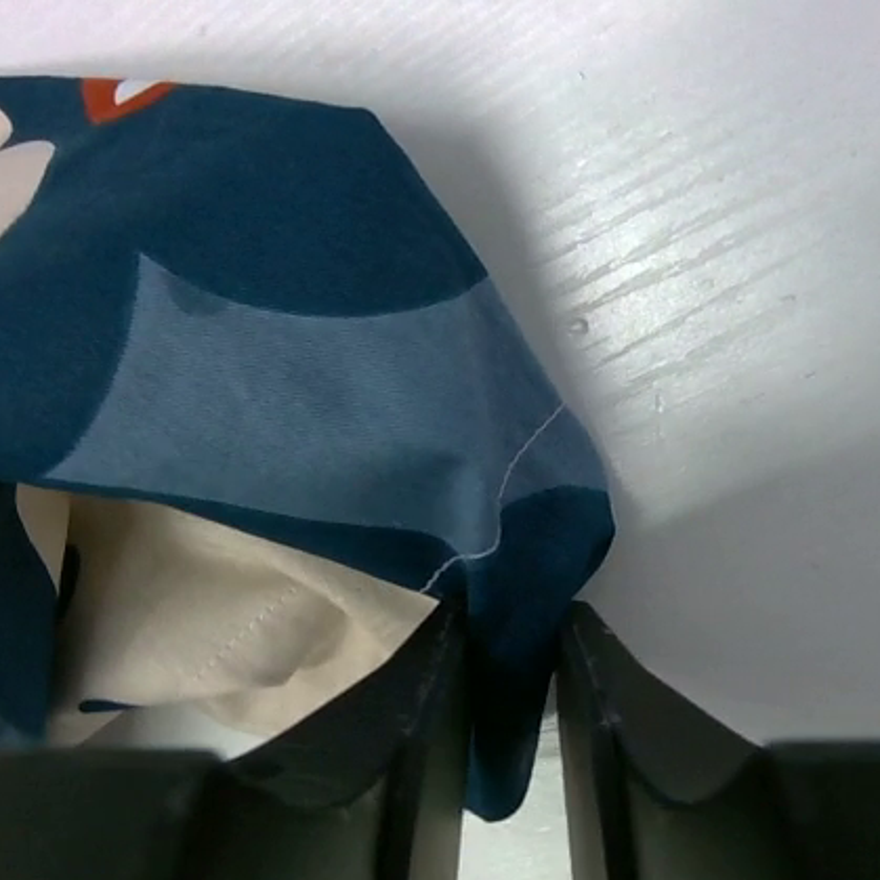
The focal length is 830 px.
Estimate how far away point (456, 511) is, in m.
0.124
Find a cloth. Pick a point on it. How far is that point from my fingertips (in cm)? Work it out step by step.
Where the fingertips would meet: pixel (514, 617), depth: about 14.9 cm
Cloth: pixel (196, 309), depth: about 11.3 cm
Ahead = object depth - fingertip depth = 11.3 - 14.9 = -3.6 cm
Right of the fingertips: about -4.3 cm
Down from the fingertips: about -4.7 cm
Total distance = sqrt(ahead^2 + right^2 + down^2) = sqrt((-3.6)^2 + (-4.3)^2 + (-4.7)^2) = 7.3 cm
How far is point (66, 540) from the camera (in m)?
0.151
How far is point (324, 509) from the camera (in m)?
0.118
